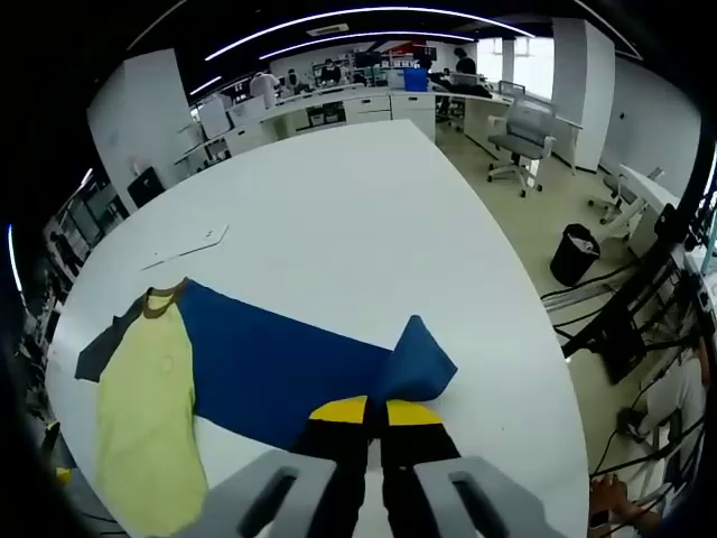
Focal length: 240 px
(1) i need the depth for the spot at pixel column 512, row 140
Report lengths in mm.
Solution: 1545 mm
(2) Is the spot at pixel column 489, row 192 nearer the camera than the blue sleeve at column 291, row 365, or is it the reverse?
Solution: the blue sleeve at column 291, row 365
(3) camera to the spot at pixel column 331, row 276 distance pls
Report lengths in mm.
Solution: 282 mm
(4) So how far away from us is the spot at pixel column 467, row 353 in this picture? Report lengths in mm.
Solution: 206 mm
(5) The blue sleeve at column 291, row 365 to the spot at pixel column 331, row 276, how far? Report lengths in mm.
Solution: 118 mm
